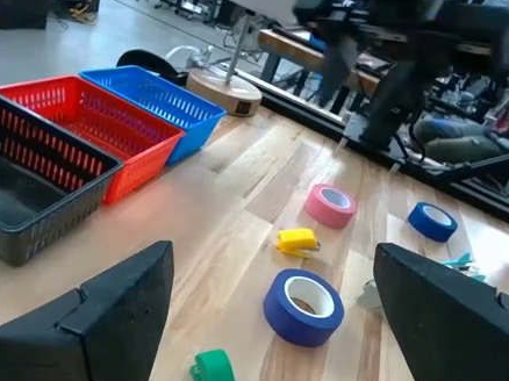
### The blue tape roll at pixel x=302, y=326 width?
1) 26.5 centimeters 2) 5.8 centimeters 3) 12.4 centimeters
2)

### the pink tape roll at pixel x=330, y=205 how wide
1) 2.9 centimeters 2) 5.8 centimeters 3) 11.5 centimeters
2)

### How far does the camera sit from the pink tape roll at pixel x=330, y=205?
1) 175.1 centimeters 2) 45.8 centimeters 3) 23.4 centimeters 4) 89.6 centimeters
2)

